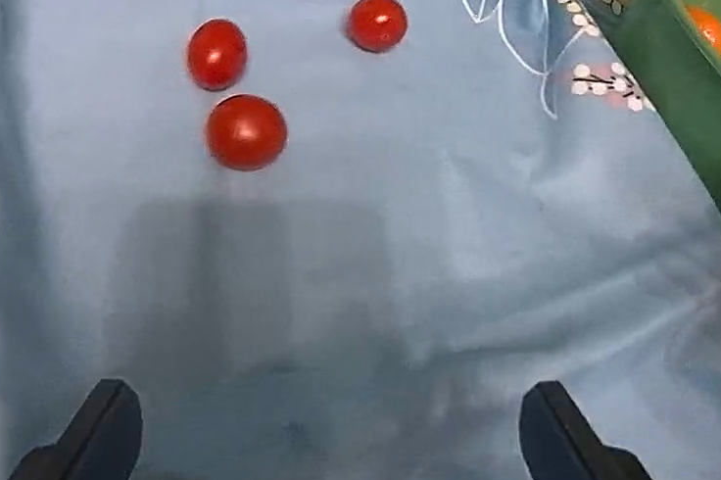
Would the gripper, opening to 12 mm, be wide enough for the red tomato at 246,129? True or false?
False.

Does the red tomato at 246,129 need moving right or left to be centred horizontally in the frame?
Right.

